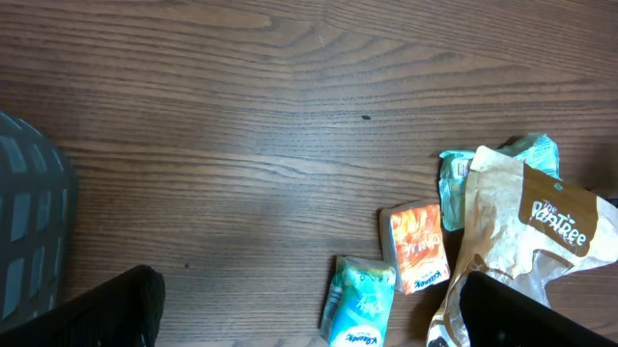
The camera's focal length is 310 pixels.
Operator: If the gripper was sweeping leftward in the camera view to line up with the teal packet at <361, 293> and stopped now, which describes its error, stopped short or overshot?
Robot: Overshot
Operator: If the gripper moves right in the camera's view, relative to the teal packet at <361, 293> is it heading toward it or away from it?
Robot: Toward it
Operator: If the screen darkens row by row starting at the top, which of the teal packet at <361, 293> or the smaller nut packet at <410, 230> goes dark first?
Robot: The smaller nut packet
